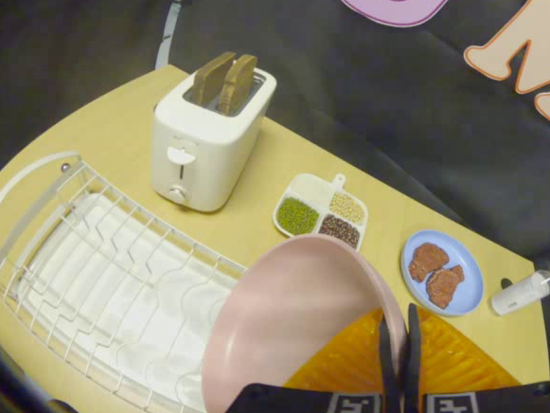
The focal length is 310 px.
How far is the orange ribbed basket seen at <453, 357> from where the picture was taken?

0.080 m

So how far is the white toaster seen at <207, 139> from the orange ribbed basket seen at <453, 357>?

0.380 m

Pick the nearer of the small white bottle seen at <524, 291> and the pink plate seen at <282, 319>.

the pink plate

